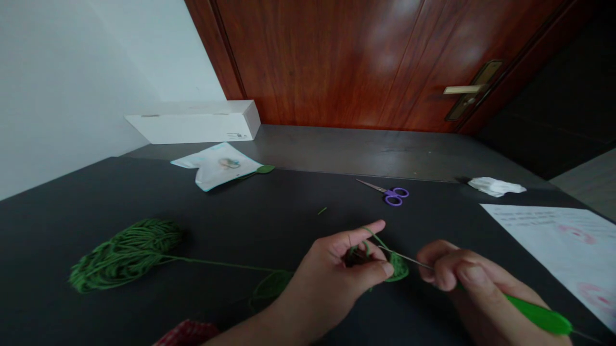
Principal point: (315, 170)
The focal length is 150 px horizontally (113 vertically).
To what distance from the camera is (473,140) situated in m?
0.611

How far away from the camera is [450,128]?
26.26 inches

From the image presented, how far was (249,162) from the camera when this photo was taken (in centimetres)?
43.3

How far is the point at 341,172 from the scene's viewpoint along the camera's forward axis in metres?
0.389

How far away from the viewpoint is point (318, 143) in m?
0.565

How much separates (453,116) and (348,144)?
468mm

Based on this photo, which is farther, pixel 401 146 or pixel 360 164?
pixel 401 146

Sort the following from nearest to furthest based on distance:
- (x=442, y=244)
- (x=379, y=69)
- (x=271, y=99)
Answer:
1. (x=442, y=244)
2. (x=379, y=69)
3. (x=271, y=99)

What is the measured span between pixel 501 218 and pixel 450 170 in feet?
0.590

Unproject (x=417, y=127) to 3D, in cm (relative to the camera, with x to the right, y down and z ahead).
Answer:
(45.2, -25.5, 67.8)

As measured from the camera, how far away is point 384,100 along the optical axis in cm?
60.7

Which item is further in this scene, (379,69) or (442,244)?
(379,69)

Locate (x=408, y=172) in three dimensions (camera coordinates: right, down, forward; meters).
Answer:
(0.250, 0.007, 0.413)

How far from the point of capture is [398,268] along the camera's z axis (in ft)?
0.499

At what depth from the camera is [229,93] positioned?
642 millimetres

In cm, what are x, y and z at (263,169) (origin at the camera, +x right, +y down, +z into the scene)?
(-13.6, -0.2, 39.9)

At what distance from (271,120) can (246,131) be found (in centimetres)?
25.0

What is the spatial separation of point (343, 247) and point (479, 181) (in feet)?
1.324

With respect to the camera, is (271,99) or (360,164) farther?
(271,99)

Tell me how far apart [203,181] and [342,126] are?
0.612 meters

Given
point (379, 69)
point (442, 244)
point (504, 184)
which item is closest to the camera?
point (442, 244)

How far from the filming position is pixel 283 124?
75.0 cm

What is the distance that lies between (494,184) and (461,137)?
0.445m
